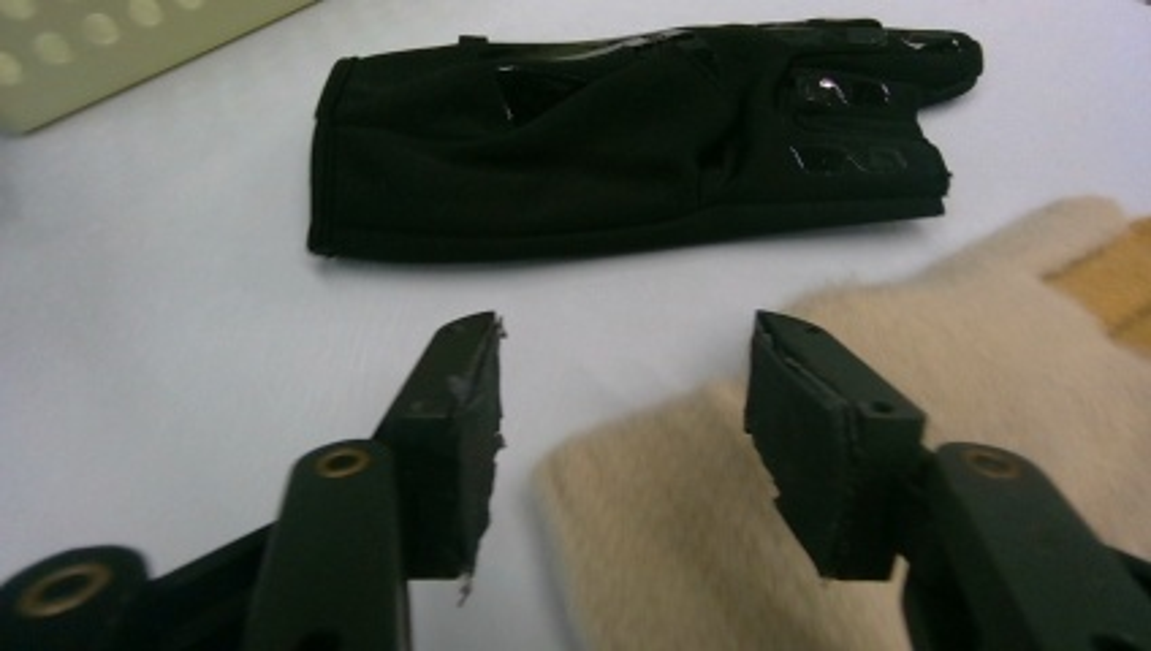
Q: To list the tan glove located at (x=1022, y=370) ahead of the black fabric glove located at (x=696, y=134) when naming things across the image from one edge to the other, which edge, left or right, do you begin at?
A: right
Q: If something is placed just left of the black fabric glove located at (x=696, y=134) in the picture, is it on the side of the black fabric glove located at (x=696, y=134) that faces the tan glove located at (x=1022, y=370)?
A: no
